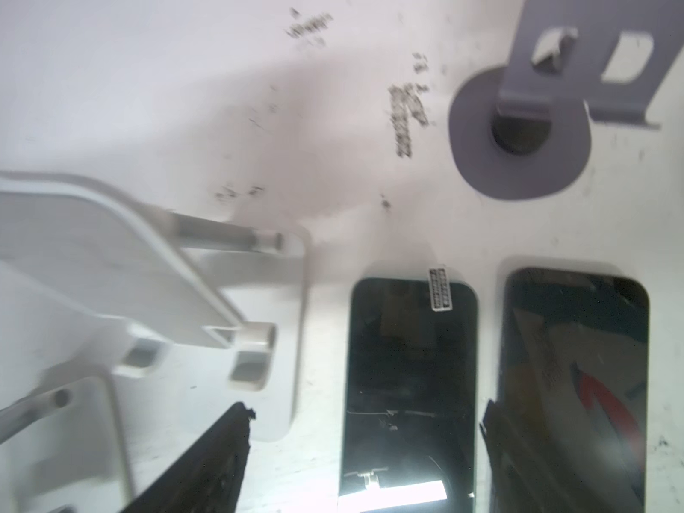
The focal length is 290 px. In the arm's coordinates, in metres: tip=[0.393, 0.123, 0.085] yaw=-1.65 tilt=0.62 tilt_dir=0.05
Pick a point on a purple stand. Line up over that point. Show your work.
Purple stand: at (520, 142)
Spot straight below the gripper: (377, 368)
Gap right in the image ≈ 0.086 m
Gap up in the image ≈ 0.121 m
Image right, in the arm's axes = (cos(yaw), sin(yaw)) = (cos(-1.65), sin(-1.65)) = (-0.079, -0.997)
Image up, in the arm's axes = (-sin(yaw), cos(yaw)) = (0.997, -0.079)
Move = gap right × image right + gap up × image up = 0.086 × (-0.079, -0.997) + 0.121 × (0.997, -0.079) = (0.114, -0.095) m
Target = tip + move = (0.393, 0.123) + (0.114, -0.095) = (0.507, 0.028) m
Distance to move = √(0.114² + (-0.095)²) = 0.148 m
Lined up before the move (within 0.02 m)? 0.148 ≥ 0.02, so no
